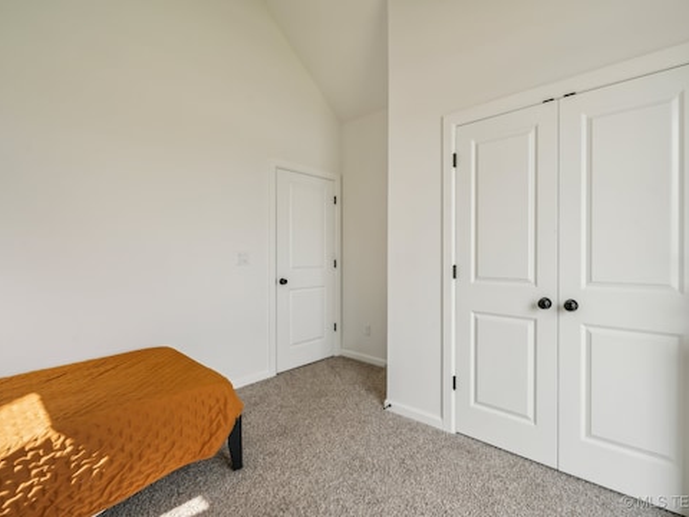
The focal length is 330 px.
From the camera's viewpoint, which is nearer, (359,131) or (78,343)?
(78,343)

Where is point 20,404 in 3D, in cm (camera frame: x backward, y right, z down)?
(-160, -139, 63)

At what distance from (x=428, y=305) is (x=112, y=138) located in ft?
7.91

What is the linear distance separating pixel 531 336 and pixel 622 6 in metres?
1.67

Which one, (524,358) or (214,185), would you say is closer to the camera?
(524,358)

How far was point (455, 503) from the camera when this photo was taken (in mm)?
1444

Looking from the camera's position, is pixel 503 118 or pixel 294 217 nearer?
pixel 503 118

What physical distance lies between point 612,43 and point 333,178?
2.66 metres

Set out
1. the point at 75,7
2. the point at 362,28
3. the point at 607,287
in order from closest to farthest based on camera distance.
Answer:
the point at 607,287 < the point at 75,7 < the point at 362,28

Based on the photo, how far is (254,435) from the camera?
2136 mm

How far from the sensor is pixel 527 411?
5.60 feet

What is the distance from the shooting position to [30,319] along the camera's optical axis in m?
2.15

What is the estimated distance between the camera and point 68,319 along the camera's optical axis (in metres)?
2.26

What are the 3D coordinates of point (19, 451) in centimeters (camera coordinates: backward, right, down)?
(-127, -111, 67)

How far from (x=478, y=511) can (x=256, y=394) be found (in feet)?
6.30

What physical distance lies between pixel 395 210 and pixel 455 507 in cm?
174

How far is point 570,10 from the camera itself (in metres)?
1.54

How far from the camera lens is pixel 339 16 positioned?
2.83 metres

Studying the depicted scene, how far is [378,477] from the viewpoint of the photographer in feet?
5.44

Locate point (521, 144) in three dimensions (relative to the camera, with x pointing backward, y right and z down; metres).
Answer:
(-1.70, 1.00, -0.64)

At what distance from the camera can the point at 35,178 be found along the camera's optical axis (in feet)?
7.05

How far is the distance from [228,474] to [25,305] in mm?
1550

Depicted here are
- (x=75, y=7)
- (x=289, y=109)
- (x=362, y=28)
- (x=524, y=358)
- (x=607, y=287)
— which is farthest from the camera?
(x=289, y=109)
